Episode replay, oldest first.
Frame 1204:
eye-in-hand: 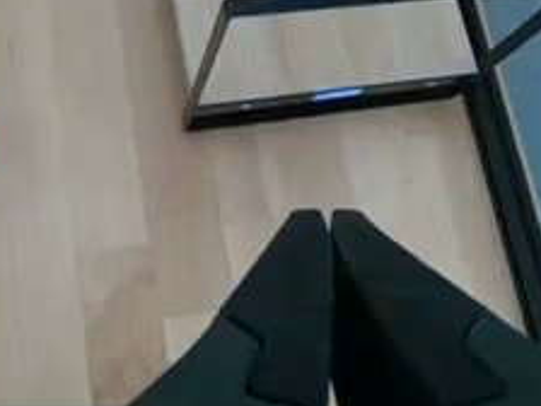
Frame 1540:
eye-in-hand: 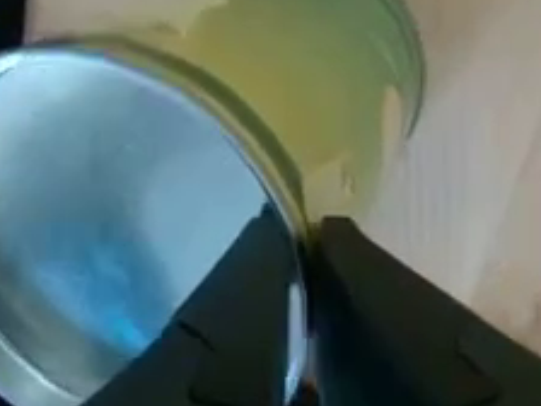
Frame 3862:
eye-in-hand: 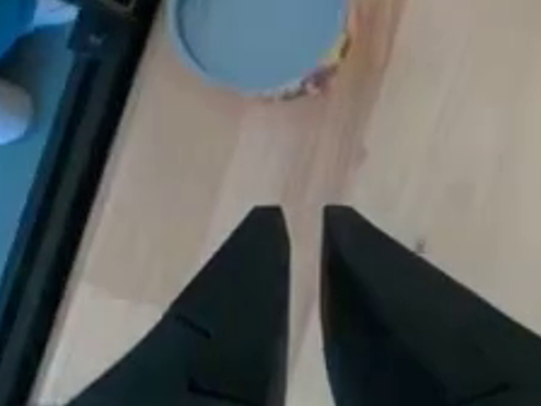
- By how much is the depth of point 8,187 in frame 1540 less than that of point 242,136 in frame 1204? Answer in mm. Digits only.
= 409
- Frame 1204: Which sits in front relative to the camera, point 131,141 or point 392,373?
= point 392,373
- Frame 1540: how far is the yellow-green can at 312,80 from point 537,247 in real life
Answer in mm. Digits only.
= 97
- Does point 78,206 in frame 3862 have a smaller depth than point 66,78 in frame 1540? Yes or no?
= no
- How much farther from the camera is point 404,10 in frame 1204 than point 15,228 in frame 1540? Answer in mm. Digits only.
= 402
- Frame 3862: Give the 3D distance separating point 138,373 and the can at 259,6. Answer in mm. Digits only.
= 224
